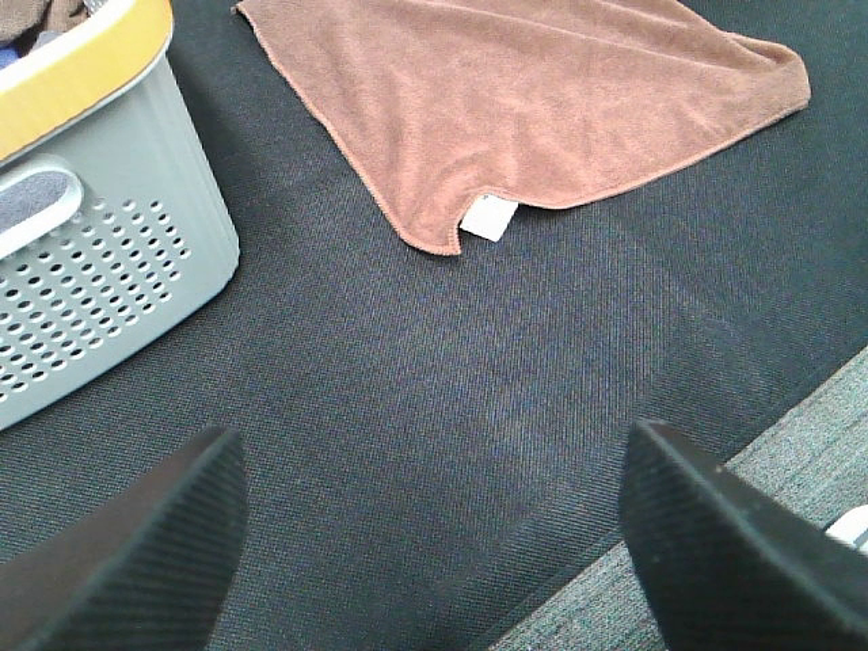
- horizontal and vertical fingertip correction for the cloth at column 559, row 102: right 9.7 cm; up 3.1 cm
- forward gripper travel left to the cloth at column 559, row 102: 39.7 cm
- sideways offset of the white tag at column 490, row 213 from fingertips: right 4.2 cm
